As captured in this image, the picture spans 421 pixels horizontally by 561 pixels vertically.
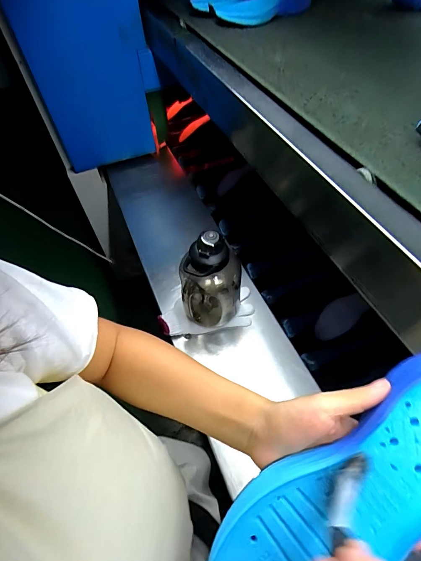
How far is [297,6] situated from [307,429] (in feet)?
3.215

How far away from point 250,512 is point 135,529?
83 mm

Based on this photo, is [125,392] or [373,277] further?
[373,277]

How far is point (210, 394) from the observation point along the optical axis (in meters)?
0.288

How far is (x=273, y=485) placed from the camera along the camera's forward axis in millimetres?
235

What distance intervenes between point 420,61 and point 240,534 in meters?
0.748

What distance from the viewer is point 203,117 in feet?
4.316

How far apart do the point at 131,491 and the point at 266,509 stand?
0.326 ft

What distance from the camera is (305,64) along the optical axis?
2.041 ft

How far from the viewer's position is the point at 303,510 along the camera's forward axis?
239 millimetres

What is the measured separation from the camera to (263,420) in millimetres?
255

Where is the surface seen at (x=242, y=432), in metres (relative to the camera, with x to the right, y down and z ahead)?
(0.026, 0.127, 0.272)

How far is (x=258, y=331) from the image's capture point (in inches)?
29.62

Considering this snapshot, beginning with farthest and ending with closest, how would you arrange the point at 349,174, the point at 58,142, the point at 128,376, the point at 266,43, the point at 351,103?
the point at 58,142, the point at 266,43, the point at 351,103, the point at 349,174, the point at 128,376

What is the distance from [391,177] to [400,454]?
11.88 inches

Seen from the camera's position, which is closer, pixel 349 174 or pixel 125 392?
pixel 125 392

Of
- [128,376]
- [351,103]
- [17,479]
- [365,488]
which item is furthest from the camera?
[351,103]

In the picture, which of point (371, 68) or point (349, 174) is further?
point (371, 68)

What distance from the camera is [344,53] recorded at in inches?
24.90

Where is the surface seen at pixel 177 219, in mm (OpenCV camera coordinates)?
(-118, -215, 1159)

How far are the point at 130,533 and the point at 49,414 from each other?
0.300 feet

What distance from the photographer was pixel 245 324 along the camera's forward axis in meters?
0.751

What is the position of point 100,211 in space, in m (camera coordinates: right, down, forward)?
(-0.419, -0.262, 1.240)
